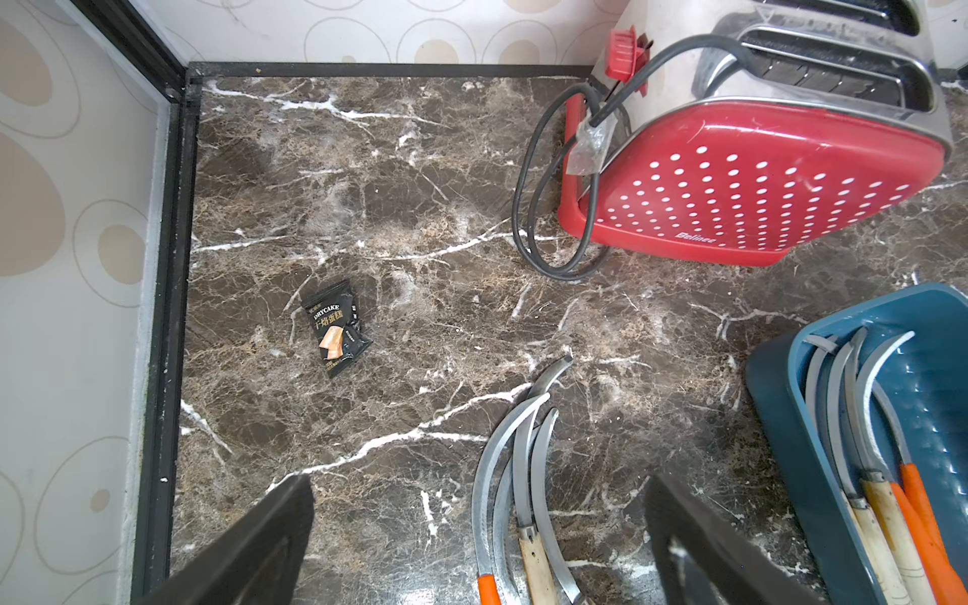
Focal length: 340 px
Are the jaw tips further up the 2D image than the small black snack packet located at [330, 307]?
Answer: no
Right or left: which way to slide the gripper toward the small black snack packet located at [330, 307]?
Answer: left
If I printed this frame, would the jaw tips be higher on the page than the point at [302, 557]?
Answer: yes
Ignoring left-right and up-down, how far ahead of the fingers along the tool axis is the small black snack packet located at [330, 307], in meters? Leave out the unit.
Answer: 0.23
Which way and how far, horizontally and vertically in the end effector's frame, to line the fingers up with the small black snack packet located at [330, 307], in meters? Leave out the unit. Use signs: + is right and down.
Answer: [-0.15, 0.07]
